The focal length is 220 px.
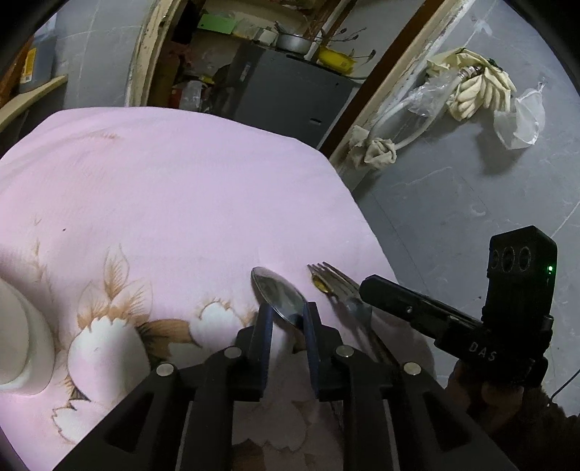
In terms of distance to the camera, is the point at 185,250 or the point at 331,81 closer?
the point at 185,250

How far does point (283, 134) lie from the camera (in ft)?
3.196

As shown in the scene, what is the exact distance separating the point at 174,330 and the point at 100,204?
10.3cm

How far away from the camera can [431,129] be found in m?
0.529

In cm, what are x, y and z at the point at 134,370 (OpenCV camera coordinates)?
(-7.2, 5.5, 7.6)

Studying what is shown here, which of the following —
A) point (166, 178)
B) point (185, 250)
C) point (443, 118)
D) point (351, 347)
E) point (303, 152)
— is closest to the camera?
point (351, 347)

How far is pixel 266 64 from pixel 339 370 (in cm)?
97.6

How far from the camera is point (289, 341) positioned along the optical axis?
0.131m

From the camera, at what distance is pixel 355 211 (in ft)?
0.906

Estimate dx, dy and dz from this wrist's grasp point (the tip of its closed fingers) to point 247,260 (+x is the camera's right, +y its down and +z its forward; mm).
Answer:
(-26, -29, 22)

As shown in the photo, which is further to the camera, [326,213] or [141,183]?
[326,213]

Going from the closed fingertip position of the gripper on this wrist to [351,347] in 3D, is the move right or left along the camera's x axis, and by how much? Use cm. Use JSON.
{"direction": "right", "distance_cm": 2.6}

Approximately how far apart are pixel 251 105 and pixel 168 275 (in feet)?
3.058

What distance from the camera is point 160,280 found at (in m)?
0.113

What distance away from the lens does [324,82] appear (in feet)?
2.568

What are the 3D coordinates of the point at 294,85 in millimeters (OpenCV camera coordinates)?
(33, -717, 763)

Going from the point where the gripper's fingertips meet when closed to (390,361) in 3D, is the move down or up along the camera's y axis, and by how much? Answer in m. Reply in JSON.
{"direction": "down", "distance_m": 0.053}

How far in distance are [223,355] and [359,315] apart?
119 mm

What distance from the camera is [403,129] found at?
0.591 m

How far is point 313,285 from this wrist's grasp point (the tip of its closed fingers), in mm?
44

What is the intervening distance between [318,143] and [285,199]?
104.6cm

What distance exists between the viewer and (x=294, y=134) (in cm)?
99.5

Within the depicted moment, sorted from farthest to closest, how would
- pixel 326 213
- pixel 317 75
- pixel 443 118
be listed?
pixel 317 75 → pixel 443 118 → pixel 326 213

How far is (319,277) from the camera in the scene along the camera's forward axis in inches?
6.84

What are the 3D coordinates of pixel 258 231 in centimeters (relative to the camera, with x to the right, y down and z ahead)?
(-2.2, -1.7, 17.4)

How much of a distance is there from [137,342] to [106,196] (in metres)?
0.107
